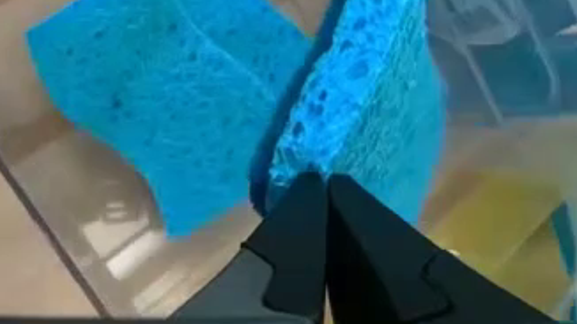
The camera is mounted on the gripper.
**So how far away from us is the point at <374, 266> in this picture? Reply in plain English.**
Approximately 74 mm.

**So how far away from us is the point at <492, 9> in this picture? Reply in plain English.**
Approximately 230 mm.

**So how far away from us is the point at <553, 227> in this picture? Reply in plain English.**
Approximately 345 mm.

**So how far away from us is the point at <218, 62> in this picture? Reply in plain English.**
Approximately 229 mm.

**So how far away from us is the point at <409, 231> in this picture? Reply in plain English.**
Approximately 82 mm.

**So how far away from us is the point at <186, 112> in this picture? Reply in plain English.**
Approximately 231 mm.

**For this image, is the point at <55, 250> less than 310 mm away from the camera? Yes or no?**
Yes

